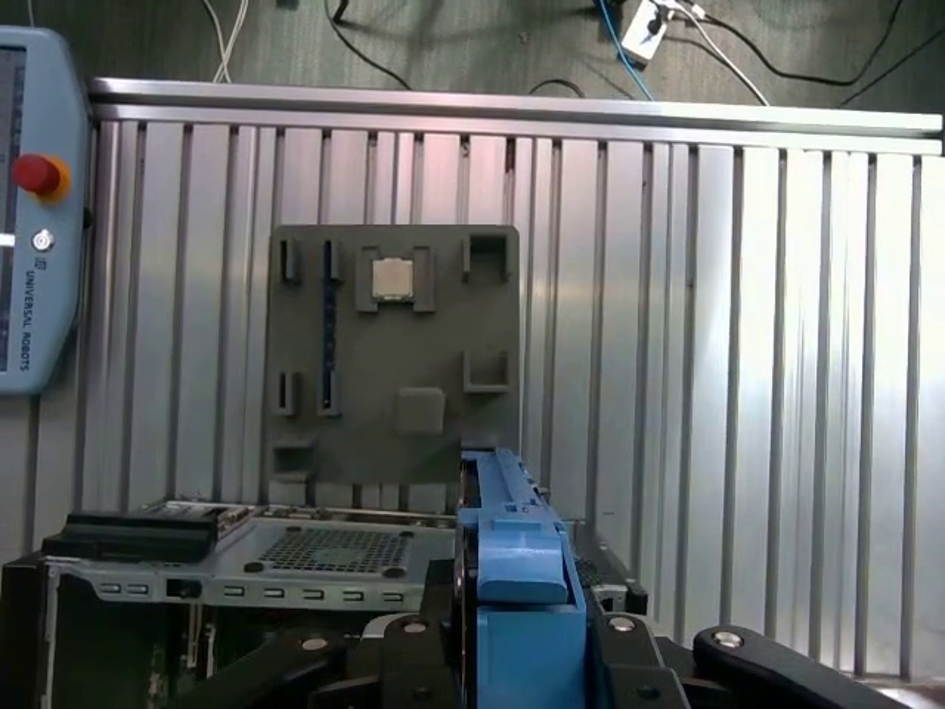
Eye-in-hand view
> Judging by the image, how wide do you think the small square chip is? (Unit: millimetres) Digits only.
33
> Teleop here, how wide is the grey fixture plate so I can set the jaws? (Unit: millimetres) Digits only.
212
> What is the direct line distance between the small square chip @ [393, 276] and the teach pendant @ [34, 222]? (Unit: millimetres) Digits only.
290
